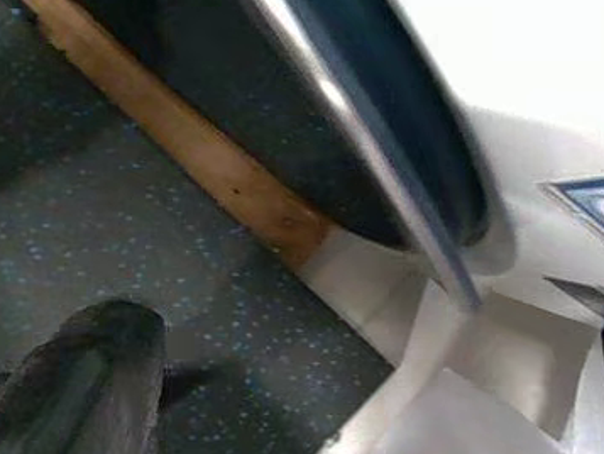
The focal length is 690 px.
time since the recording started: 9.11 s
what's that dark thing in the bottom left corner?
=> it's a dark, rounded object with a worn-looking surface, possibly part of the gripper.
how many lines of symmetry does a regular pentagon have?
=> a regular pentagon has five lines of symmetry.
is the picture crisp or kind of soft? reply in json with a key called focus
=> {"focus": "soft"}
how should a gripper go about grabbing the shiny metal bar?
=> close on it gently but firmly around its sides, since smooth metal can be slippery.
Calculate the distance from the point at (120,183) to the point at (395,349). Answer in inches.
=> 12.2 inches
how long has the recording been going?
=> 9.11 s
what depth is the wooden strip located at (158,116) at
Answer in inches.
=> 24.9 inches
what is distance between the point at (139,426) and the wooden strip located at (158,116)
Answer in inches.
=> 22.5 inches
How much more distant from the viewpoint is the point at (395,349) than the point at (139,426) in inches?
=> 23.4 inches
